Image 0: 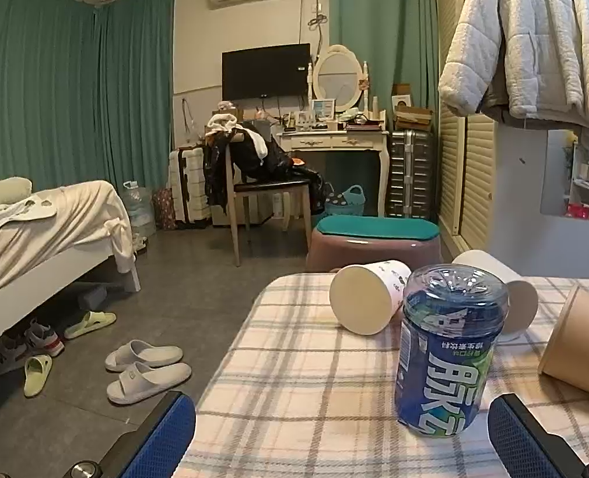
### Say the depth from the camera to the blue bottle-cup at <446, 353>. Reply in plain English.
18.9 centimeters, roughly.

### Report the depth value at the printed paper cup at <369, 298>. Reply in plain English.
The printed paper cup at <369, 298> sits about 33.7 centimeters away.

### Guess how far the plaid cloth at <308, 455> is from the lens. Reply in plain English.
20.8 centimeters from the camera.

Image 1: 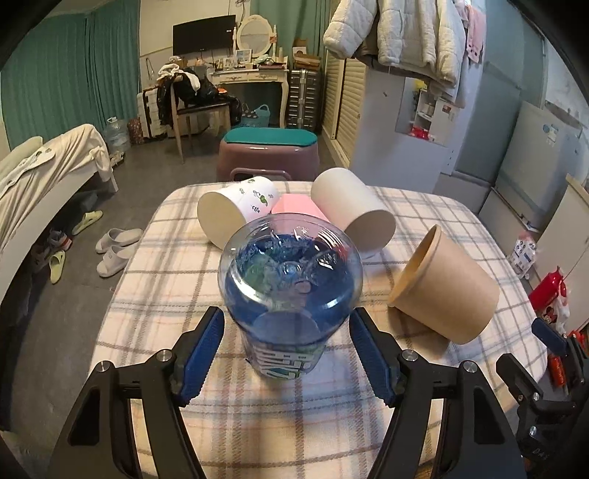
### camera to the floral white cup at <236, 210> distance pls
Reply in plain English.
20.7 centimeters.

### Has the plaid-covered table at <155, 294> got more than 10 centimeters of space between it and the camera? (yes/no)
Yes

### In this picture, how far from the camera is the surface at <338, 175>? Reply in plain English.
It's roughly 25.3 centimeters from the lens.

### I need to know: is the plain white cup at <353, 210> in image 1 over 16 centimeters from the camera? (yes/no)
Yes

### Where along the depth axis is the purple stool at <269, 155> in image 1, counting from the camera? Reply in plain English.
Roughly 61.8 centimeters from the viewpoint.

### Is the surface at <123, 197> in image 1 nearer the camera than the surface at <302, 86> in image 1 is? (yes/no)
Yes

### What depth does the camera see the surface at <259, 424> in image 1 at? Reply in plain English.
The camera is 13.0 centimeters from the surface at <259, 424> in image 1.

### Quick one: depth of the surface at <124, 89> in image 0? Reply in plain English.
That's 310.5 centimeters.

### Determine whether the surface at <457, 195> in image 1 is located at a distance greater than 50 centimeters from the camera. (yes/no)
Yes

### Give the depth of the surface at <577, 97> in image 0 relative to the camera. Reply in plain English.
Depth: 78.9 centimeters.

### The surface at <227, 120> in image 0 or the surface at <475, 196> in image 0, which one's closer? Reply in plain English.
The surface at <475, 196> in image 0 is in front.

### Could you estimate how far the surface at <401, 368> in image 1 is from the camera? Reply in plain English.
That's 6.8 centimeters.

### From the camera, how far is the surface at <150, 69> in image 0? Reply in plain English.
Its depth is about 298.7 centimeters.

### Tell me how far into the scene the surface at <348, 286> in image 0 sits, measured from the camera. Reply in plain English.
35.0 centimeters or so.

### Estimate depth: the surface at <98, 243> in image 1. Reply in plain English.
Depth: 88.6 centimeters.

